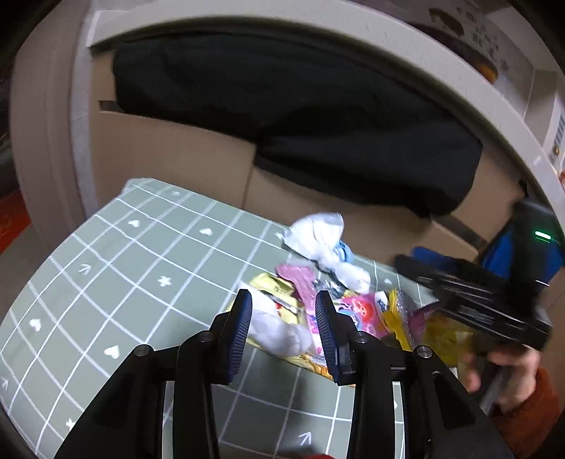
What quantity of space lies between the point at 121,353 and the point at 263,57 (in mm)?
354

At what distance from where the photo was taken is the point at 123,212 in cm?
25.1

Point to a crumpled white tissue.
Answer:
[279,328]

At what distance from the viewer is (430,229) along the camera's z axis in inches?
11.48

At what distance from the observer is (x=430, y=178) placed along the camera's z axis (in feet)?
0.71

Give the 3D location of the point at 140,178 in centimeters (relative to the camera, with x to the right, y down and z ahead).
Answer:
(-30.8, -13.0, 38.2)

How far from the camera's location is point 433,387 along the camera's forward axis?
0.147 ft

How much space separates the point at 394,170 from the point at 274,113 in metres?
0.17

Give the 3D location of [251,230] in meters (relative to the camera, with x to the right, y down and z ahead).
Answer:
(-0.045, -0.011, 0.311)

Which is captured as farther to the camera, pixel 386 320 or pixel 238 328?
pixel 386 320

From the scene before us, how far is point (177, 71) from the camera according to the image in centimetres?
22.6

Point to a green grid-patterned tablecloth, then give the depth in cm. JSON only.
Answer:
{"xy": [141, 268], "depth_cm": 20.4}

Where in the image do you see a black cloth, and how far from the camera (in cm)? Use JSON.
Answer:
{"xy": [300, 106], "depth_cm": 22.7}

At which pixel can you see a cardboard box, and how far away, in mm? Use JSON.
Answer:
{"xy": [177, 155], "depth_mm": 332}

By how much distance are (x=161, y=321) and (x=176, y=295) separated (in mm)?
34

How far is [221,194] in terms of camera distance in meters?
0.36

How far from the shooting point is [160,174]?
1.192ft

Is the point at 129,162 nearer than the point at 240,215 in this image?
No

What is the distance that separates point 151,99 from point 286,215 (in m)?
0.32

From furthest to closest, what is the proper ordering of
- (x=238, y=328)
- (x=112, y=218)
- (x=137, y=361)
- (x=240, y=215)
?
(x=240, y=215)
(x=112, y=218)
(x=238, y=328)
(x=137, y=361)

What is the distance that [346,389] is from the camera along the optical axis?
0.17m
